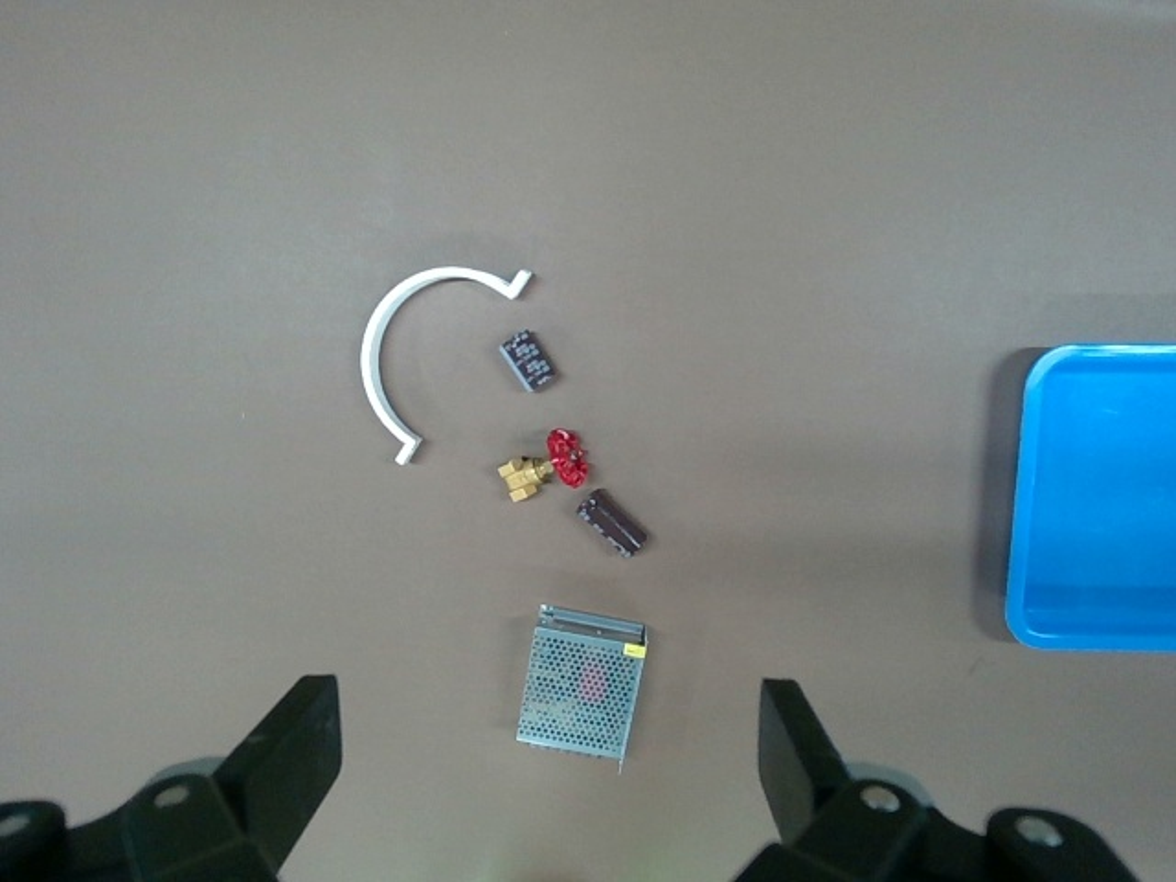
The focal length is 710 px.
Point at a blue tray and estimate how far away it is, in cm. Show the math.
Position in the image: (1092, 559)
Edge pixels: (1091, 346), (1091, 649)
Apparent size = 649 − 346 = 303 px
Physical size ≈ 26.0 cm
Distance from the camera = focal length × physical size ÷ apparent size = 710 × 26.0 ÷ 303 = 60.9 cm
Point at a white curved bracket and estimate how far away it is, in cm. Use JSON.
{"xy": [377, 326], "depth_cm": 60.7}
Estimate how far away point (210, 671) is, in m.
0.68
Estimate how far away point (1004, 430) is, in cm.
62.2
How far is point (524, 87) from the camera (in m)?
0.60
